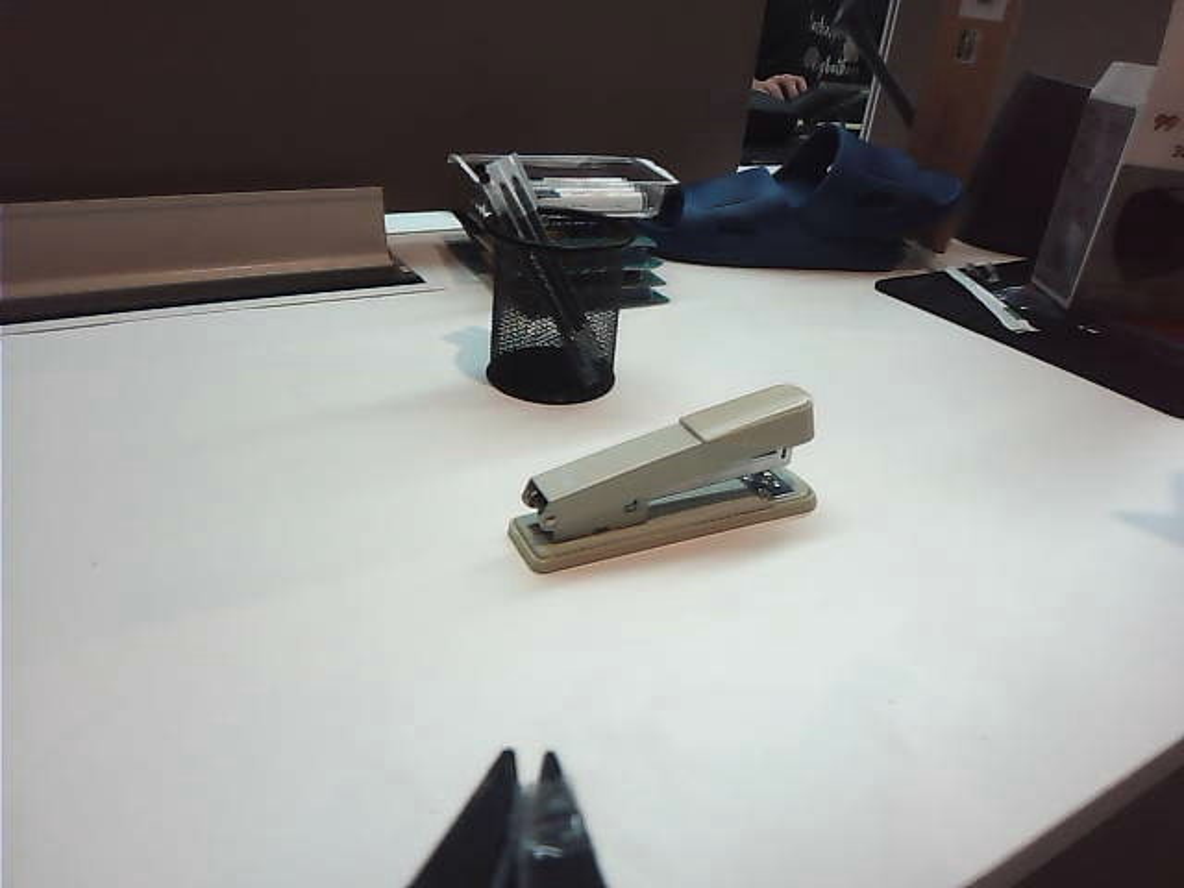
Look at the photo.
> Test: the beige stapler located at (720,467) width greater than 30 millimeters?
Yes
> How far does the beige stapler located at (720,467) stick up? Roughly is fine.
57 millimeters
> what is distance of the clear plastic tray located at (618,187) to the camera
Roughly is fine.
711 millimeters
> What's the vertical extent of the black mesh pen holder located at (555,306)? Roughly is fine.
95 millimeters
